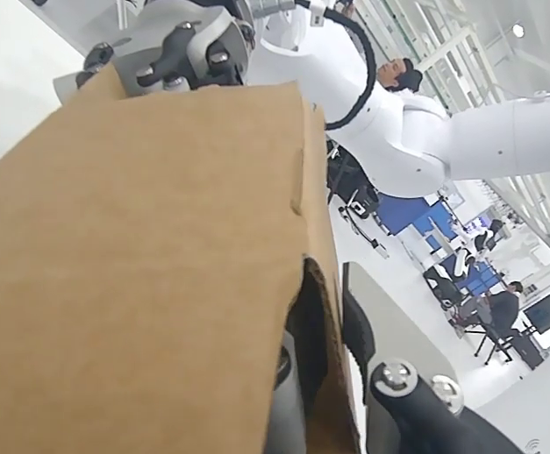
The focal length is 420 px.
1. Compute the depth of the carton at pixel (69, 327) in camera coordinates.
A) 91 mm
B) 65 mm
B) 65 mm
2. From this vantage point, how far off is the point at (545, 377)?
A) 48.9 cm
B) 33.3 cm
B) 33.3 cm
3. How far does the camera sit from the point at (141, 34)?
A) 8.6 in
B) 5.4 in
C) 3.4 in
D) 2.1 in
A) 8.6 in
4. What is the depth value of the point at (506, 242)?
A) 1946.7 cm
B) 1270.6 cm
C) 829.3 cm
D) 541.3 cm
D) 541.3 cm
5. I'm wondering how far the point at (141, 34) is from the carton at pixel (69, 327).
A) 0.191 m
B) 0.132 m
A) 0.191 m
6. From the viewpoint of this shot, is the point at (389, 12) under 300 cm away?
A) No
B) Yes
A) No
